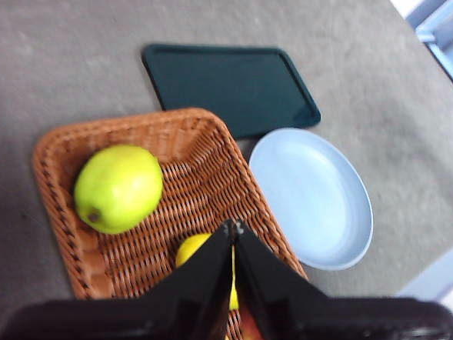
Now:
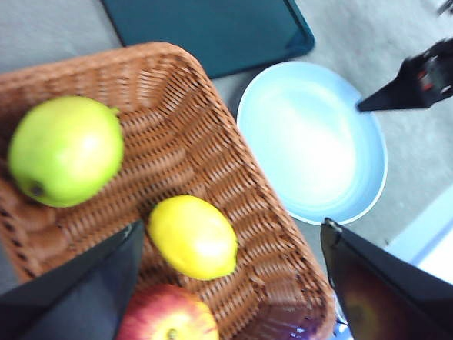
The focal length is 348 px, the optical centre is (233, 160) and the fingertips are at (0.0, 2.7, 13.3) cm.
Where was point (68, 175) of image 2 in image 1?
[121, 205]
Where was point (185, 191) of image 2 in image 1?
[206, 231]
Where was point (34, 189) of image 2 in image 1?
[92, 216]
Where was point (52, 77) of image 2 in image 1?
[113, 129]
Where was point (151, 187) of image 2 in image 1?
[178, 226]
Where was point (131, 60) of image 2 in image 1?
[173, 121]
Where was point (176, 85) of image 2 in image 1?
[206, 142]
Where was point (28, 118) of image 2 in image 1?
[94, 159]
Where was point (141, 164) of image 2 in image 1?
[171, 205]
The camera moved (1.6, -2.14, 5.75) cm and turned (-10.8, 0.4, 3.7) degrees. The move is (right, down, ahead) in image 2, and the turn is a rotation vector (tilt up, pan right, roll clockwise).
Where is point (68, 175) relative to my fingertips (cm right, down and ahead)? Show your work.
In image 1: (121, 205)
Lens distortion: small
With the camera's turn undone = (121, 205) rotated by (10.8, -0.4, -3.7) degrees = (120, 146)
Shift in x = 120 − 68 = 52 px
Pixels from centre = 120 − 233 = -113 px
Depth = (focal length × move right − pixels from centre × move ahead) ÷ shift = (348 × 1.6 − (-113) × 5.75) ÷ 52 = (556.8 − (-649.75)) ÷ 52 = 1206.55 ÷ 52 = 23.2 cm
Right of the camera = (x − centre x) × depth ÷ focal length = (68 − 233) × 23.2 ÷ 348 = -11.0 cm
Down from the camera = (y − centre y) × depth ÷ focal length = (175 − 160) × 23.2 ÷ 348 = 1.0 cm
Offset = (right, down, depth) − fingertips = (-11.0, 1.0, 23.2) − (0.0, 2.7, 13.3) = (-11.0, -1.7, 9.9) cm
Is that point where the fingertips would close? no
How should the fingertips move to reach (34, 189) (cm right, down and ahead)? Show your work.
In image 1: (92, 216)
Lens distortion: small
With the camera's turn undone = (92, 216) rotated by (10.8, -0.4, -3.7) degrees = (93, 159)
Shift in x = 93 − 34 = 59 px
Pixels from centre = 93 − 233 = -140 px
Depth = (focal length × move right − pixels from centre × move ahead) ÷ shift = (348 × 1.6 − (-140) × 5.75) ÷ 59 = (556.8 − (-805)) ÷ 59 = 1361.8 ÷ 59 = 23.1 cm
Right of the camera ≈ -13.0 cm
Down from the camera ≈ 1.9 cm
Offset = (right, down, depth) − fingertips = (-13.0, 1.9, 23.1) − (0.0, 2.7, 13.3) = (-13.0, -0.8, 9.8) cm
Is that point where the fingertips would close? no
